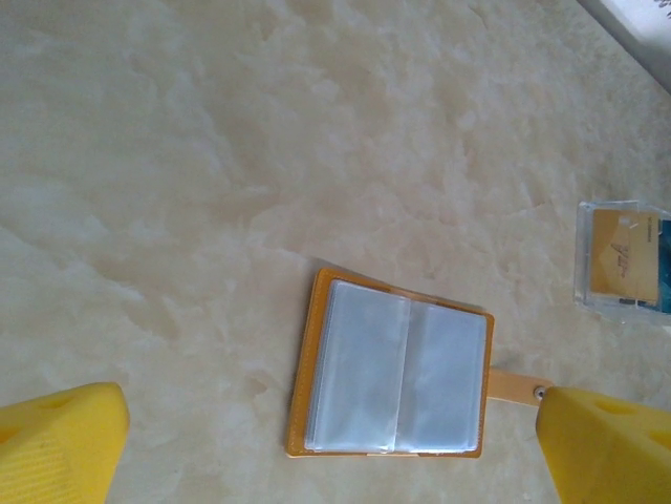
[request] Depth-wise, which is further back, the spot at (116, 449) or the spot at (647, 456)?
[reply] The spot at (116, 449).
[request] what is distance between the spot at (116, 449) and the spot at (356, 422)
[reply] 171 millimetres.
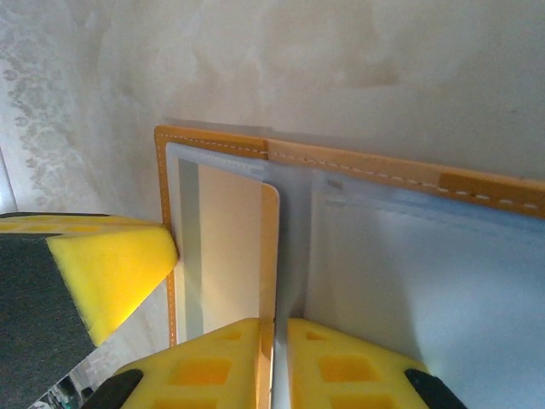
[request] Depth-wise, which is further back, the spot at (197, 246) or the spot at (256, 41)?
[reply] The spot at (197, 246).
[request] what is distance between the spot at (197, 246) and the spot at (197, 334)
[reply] 45 millimetres.
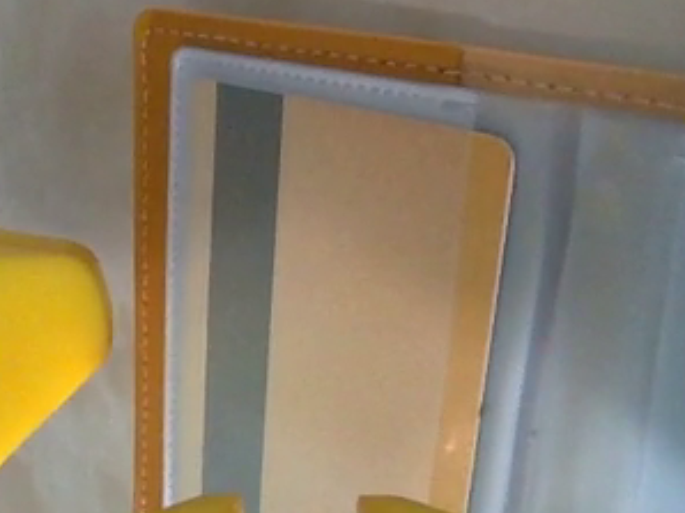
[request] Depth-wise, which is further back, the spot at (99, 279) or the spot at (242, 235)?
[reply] The spot at (242, 235).
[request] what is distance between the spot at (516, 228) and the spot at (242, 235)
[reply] 52 millimetres.
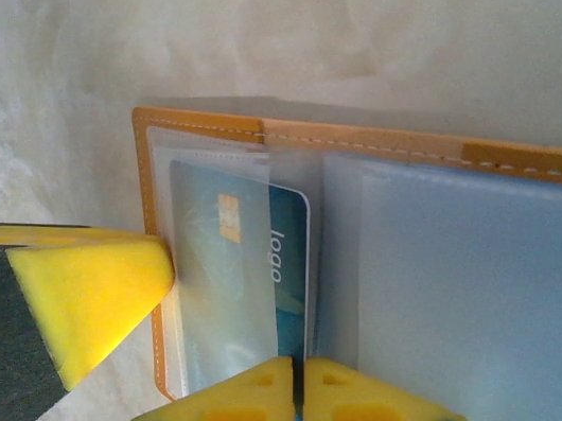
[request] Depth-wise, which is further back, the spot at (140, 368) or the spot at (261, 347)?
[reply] The spot at (140, 368).
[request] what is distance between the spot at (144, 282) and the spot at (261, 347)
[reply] 38 millimetres.
